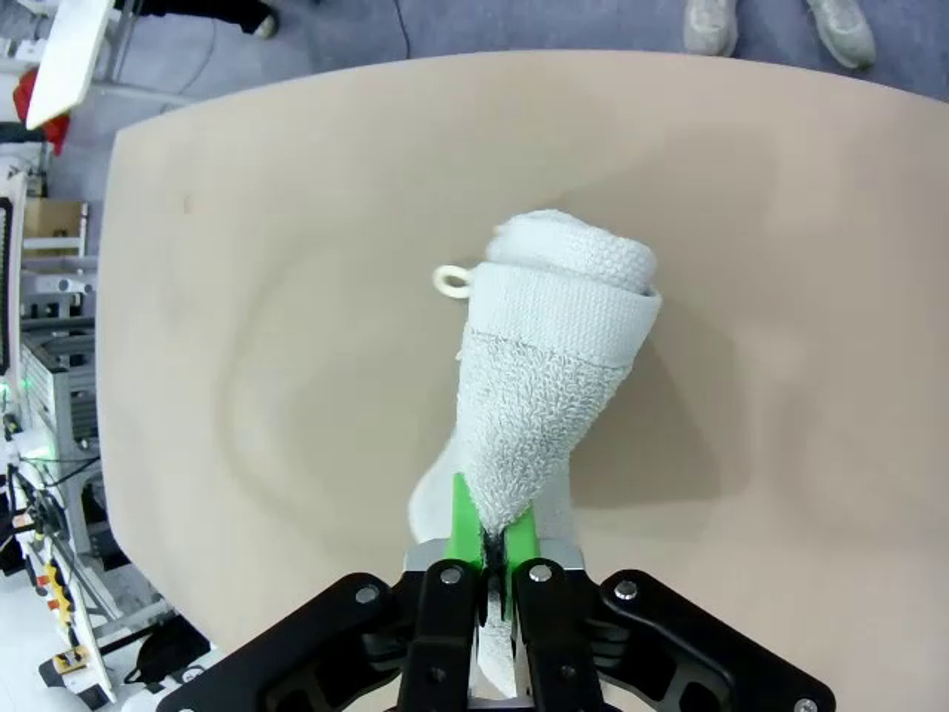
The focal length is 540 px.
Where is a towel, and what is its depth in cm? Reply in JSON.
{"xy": [565, 303], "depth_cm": 11.5}
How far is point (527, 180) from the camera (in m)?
0.279
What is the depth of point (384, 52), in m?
1.403
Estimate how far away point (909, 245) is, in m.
0.184
